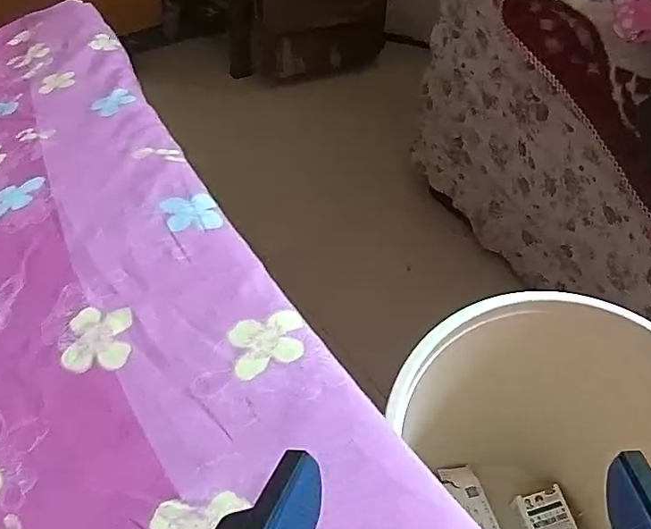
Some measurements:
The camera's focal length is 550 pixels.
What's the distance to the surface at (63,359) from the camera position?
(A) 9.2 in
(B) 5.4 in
A
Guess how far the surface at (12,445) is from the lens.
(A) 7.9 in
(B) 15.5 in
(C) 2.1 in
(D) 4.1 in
A
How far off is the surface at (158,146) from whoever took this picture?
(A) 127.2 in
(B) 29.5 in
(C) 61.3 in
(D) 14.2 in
D
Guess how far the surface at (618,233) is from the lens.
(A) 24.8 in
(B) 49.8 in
A
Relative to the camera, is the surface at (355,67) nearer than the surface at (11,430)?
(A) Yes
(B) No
B
